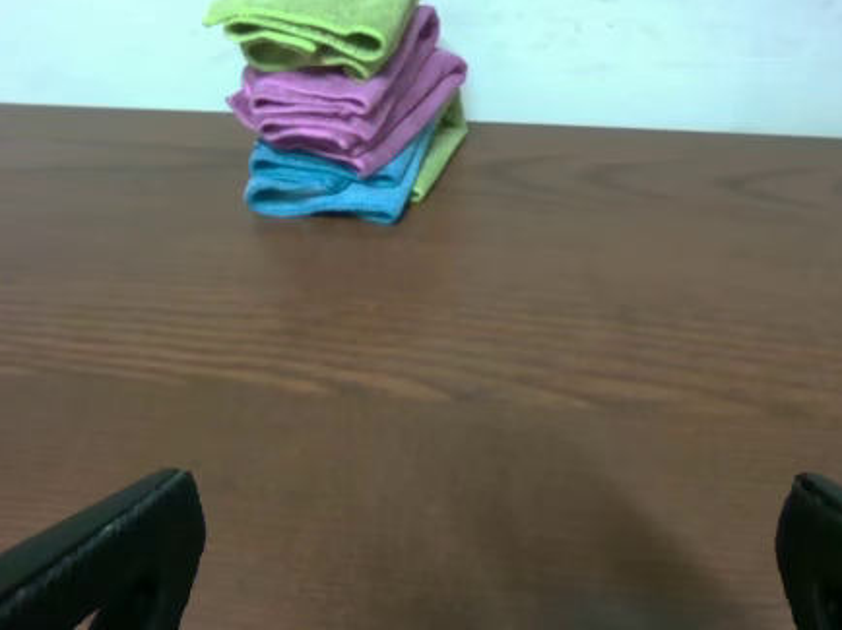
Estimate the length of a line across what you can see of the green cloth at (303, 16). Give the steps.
Real size ≈ 12.7 cm
Edges: (206, 16), (410, 16)
Apparent size = 410 - 206 = 204 px
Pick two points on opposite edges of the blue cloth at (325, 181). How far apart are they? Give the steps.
Real size ≈ 12.0 cm
Edges: (248, 189), (418, 173)
Apparent size = sqrt((418 - 248)^2 + (189 - 173)^2) = 171 px
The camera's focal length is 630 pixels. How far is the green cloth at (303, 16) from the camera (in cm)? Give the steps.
Depth = focal length * real size / apparent size = 630 * 12.7 / 204 = 39.2 cm
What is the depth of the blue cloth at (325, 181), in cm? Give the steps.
Depth = focal length * real size / apparent size = 630 * 12.0 / 171 = 44.2 cm
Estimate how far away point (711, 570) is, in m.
0.250
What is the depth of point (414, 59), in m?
0.462
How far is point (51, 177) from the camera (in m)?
0.501
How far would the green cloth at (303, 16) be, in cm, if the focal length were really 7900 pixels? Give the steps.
Depth = focal length * real size / apparent size = 7900 * 12.7 / 204 = 491.8 cm
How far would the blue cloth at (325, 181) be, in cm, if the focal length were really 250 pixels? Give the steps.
Depth = focal length * real size / apparent size = 250 * 12.0 / 171 = 17.5 cm
